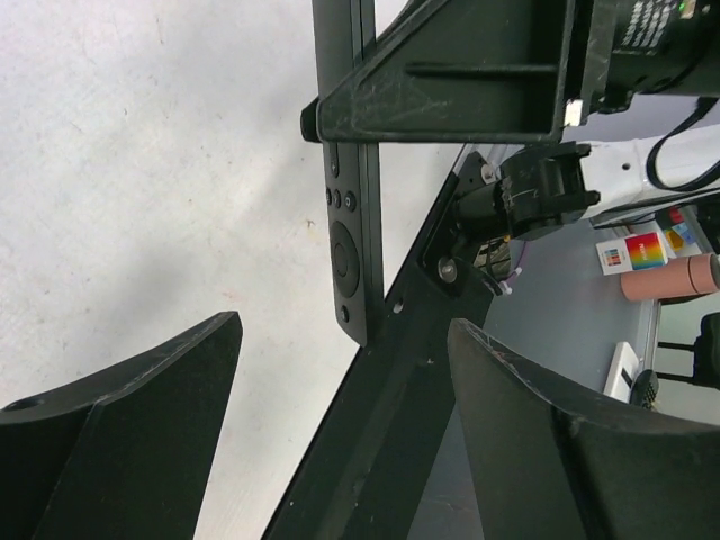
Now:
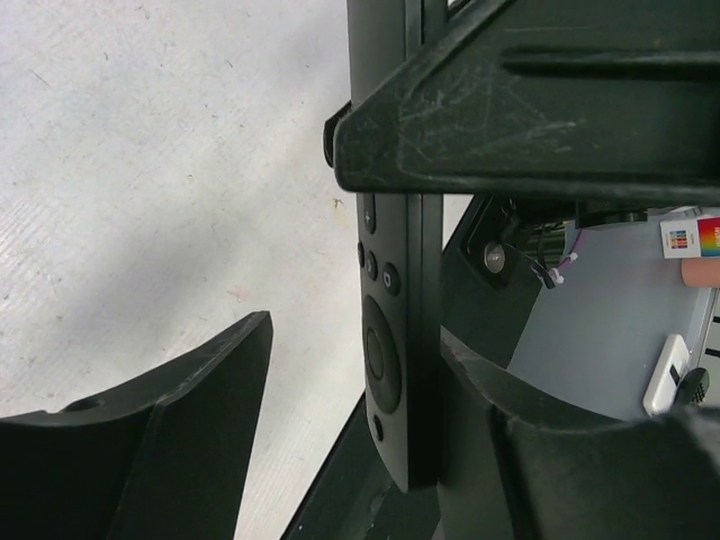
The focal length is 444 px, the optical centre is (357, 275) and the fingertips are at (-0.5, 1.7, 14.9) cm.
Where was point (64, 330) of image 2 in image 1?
[91, 320]
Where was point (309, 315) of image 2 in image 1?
[291, 314]
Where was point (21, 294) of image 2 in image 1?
[58, 290]
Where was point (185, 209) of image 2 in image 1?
[186, 226]
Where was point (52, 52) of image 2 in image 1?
[86, 109]
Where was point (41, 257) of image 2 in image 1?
[73, 261]
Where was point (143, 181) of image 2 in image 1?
[153, 204]
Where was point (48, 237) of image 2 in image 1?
[80, 246]
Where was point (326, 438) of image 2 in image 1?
[312, 421]
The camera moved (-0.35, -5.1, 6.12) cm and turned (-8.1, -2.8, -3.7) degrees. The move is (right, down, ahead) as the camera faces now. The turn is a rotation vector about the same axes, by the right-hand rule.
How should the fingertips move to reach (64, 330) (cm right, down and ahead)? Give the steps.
In image 1: (91, 320)
Lens distortion: small
Without the rotation = (91, 320) rotated by (8.1, 2.8, 3.7) degrees = (120, 241)
Disparity in y = 241 - 330 = -89 px
Pixels from centre = 241 - 275 = -34 px
Depth = (focal length × move down - pixels from centre × move ahead) / disparity = (444 × (-5.1) - (-34) × 6.12) / (-89) = (-2264.4 - (-208.08)) / (-89) = -2056.32 / (-89) = 23.1 cm
Right of the camera ≈ -15.5 cm
Down from the camera ≈ 2.9 cm
Offset = (right, down, depth) - fingertips = (-15.5, 2.9, 23.1) - (-0.5, 1.7, 14.9) = (-15.0, 1.2, 8.2) cm
Between the fingers? no
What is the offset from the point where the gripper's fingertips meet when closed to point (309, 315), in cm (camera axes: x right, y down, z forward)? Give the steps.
In image 1: (291, 314)
Lens distortion: small
Without the rotation = (291, 314) rotated by (8.1, 2.8, 3.7) degrees = (313, 247)
Disparity in y = 247 - 315 = -68 px
Pixels from centre = 247 - 275 = -28 px
Depth = (focal length × move down - pixels from centre × move ahead) / disparity = (444 × (-5.1) - (-28) × 6.12) / (-68) = (-2264.4 - (-171.36)) / (-68) = -2093.04 / (-68) = 30.8 cm
Right of the camera = (x - centre x) × depth / focal length = (309 - 357) × 30.8 / 444 = -3.3 cm
Down from the camera = (y - centre y) × depth / focal length = (315 - 275) × 30.8 / 444 = 2.8 cm
Offset = (right, down, depth) - fingertips = (-3.3, 2.8, 30.8) - (-0.5, 1.7, 14.9) = (-2.8, 1.1, 15.9) cm
Between the fingers? no
